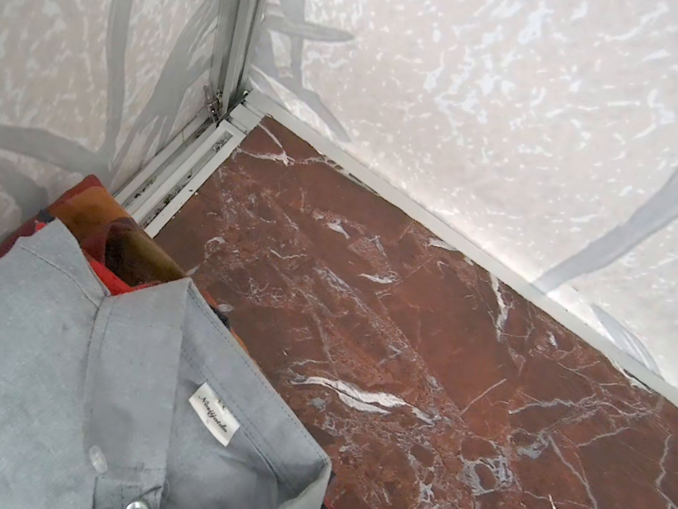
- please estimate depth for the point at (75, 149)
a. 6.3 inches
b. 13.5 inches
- b
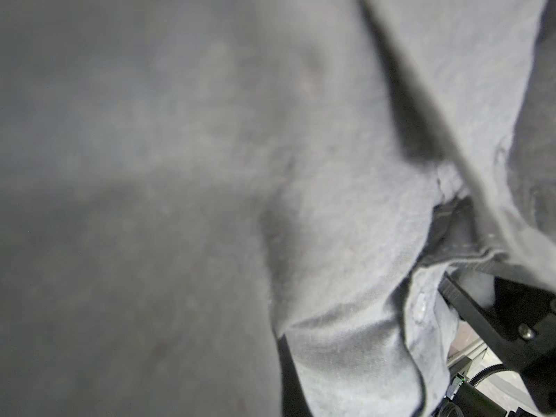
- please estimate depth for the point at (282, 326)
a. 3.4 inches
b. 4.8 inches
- a
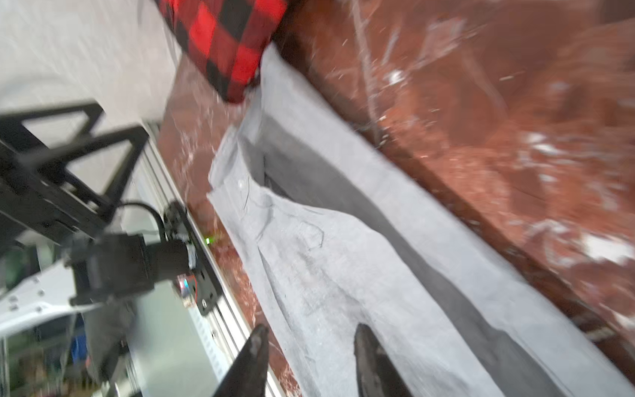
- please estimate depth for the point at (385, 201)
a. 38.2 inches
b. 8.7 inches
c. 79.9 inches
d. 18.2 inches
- b
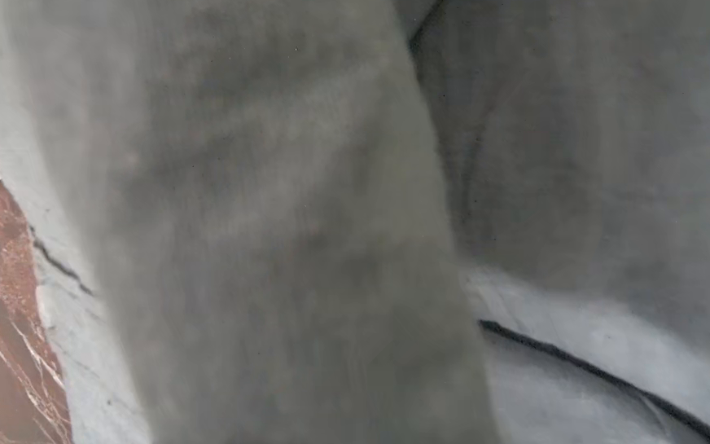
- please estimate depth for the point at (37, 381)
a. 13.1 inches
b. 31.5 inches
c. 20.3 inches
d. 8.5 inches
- a
